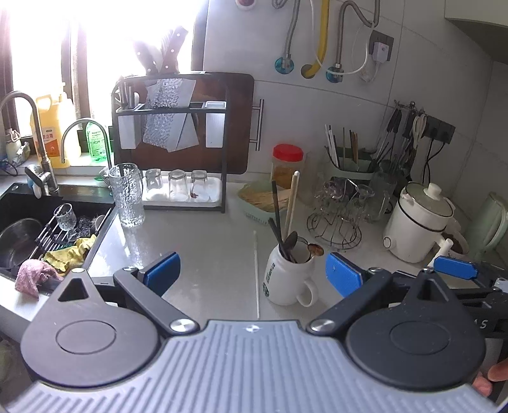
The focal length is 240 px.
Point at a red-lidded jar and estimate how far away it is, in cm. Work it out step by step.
Location: (288, 157)
Edge pixels: (272, 165), (301, 167)
Apparent size = √((301 − 272)² + (167 − 165)²) = 29 px
Physical size ≈ 8.8 cm
Distance from the camera = focal length × physical size ÷ apparent size = 240 × 8.8 ÷ 29 = 72.8 cm
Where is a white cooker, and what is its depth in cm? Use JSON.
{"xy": [422, 213], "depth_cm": 48.8}
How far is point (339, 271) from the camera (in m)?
0.121
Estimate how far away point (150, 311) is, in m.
0.062
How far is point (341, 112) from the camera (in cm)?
69.5
